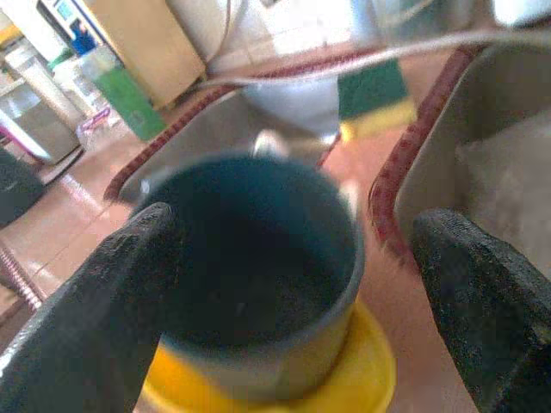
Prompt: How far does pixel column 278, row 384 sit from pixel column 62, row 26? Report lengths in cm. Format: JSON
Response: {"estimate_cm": 77.4}

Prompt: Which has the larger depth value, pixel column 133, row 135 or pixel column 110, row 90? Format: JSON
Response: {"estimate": "pixel column 133, row 135"}

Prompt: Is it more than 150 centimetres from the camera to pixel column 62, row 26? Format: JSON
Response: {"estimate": false}

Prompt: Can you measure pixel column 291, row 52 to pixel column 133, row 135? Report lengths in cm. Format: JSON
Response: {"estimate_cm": 35.5}

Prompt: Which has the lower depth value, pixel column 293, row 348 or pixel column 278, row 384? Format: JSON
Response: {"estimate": "pixel column 293, row 348"}

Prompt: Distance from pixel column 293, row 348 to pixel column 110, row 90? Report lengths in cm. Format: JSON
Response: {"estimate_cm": 61.1}

